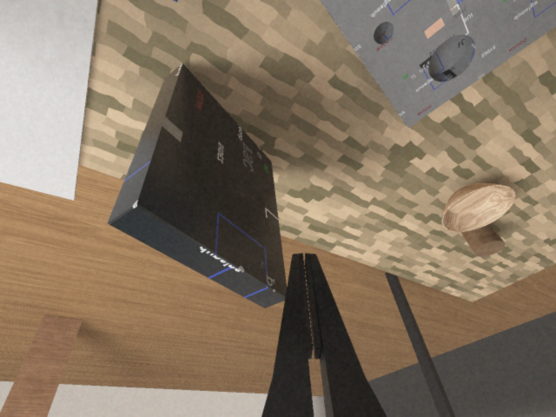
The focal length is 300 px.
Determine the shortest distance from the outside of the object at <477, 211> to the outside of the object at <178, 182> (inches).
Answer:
9
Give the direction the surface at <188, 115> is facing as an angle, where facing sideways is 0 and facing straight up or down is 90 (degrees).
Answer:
0
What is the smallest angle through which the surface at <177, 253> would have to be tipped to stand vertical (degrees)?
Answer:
90
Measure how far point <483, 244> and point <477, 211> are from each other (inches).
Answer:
2
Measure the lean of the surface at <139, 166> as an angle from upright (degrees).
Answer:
0
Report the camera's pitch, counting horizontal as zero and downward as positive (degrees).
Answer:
43
